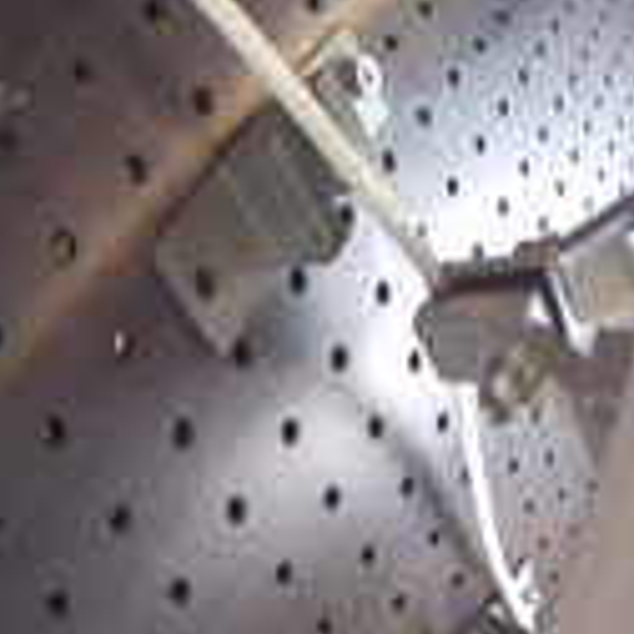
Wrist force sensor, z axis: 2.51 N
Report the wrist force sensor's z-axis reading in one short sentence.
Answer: The wrist force sensor's z-axis reading is 2.51 N.
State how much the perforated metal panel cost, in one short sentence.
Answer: I can't tell what the panel cost from the photo.
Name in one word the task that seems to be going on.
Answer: Cabling
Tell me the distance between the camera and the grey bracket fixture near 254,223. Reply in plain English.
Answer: From the lens, the grey bracket fixture near 254,223 is about 6 inches away.
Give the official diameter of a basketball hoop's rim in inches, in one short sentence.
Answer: A basketball hoop's rim is 18 inches in diameter.
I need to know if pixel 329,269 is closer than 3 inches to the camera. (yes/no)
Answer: No.
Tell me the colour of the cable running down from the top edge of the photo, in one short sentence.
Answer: The cable is off-white.
